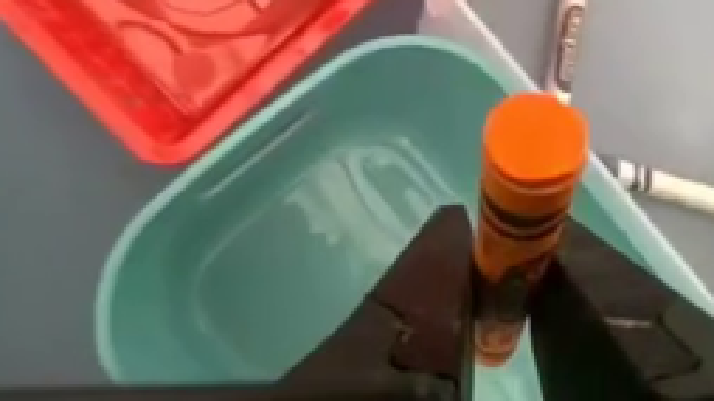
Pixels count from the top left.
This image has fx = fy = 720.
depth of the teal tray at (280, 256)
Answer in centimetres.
20.8 centimetres

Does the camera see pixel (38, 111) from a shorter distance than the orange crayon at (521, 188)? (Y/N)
N

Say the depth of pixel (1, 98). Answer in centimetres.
20.1 centimetres

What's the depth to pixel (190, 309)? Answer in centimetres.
20.2 centimetres

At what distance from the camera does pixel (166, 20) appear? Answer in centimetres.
20.6 centimetres

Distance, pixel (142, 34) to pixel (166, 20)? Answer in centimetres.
0.8 centimetres

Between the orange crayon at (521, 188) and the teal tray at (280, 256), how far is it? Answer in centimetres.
14.6 centimetres

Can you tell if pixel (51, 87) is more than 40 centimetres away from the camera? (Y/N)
N

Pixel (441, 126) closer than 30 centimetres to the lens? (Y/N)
Y

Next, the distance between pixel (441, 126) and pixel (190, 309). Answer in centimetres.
8.4 centimetres

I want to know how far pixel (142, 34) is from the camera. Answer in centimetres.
20.5 centimetres

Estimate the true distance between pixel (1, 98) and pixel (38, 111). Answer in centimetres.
1.0 centimetres

